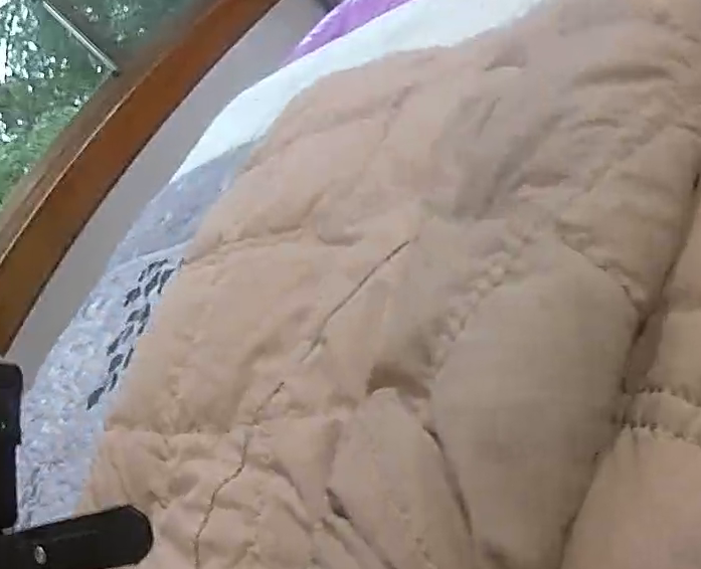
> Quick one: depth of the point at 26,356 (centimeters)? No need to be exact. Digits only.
150
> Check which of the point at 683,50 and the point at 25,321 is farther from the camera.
point at 25,321
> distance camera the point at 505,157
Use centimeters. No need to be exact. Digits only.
9
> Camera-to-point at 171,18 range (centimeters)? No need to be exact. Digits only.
190
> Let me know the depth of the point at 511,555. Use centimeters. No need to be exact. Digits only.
6
